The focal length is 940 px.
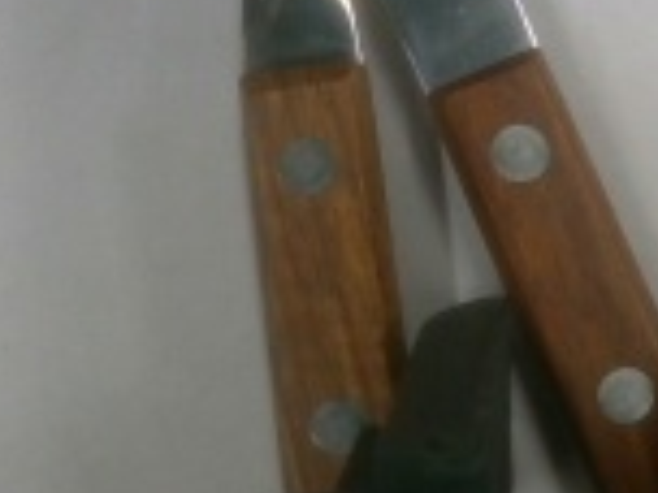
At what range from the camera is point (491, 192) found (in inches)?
3.82

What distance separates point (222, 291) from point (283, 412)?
0.068 ft

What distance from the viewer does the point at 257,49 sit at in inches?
4.17

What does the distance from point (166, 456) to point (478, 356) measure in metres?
0.05

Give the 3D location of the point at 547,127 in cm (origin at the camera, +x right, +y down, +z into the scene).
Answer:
(2.3, -1.2, 9.7)

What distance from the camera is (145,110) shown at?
11.7 cm

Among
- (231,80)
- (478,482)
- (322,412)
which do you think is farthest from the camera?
(231,80)

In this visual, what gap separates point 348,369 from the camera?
9.7 centimetres

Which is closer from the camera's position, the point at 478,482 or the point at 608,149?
the point at 478,482

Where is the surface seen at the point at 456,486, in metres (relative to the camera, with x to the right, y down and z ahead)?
(0.009, 0.016, 0.063)

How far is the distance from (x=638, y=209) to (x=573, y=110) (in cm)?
1.4

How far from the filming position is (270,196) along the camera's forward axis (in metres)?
0.10

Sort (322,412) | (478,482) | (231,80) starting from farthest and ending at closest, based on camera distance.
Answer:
(231,80) > (322,412) > (478,482)

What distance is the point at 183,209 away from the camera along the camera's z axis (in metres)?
0.12

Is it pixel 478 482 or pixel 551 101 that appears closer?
pixel 478 482

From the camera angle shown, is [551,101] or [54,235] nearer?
[551,101]

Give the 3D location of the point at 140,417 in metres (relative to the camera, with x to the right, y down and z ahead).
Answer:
(-0.021, 0.020, 0.115)

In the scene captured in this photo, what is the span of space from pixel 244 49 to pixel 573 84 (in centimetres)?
3.8

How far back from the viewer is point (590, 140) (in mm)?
107

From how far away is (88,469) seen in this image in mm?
116

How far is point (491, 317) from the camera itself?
98 millimetres
